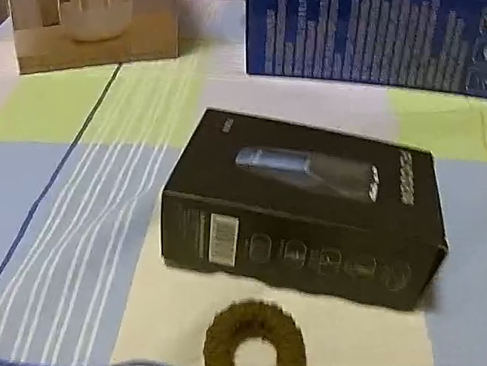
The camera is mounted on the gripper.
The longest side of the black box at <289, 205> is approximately 126 mm.
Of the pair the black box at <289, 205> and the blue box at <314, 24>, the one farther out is the blue box.
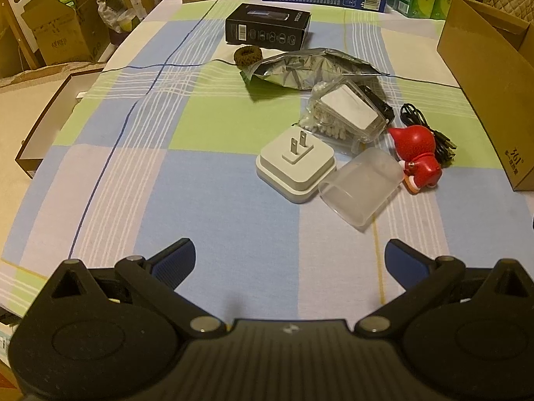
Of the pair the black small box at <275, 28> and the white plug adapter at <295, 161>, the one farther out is the black small box.
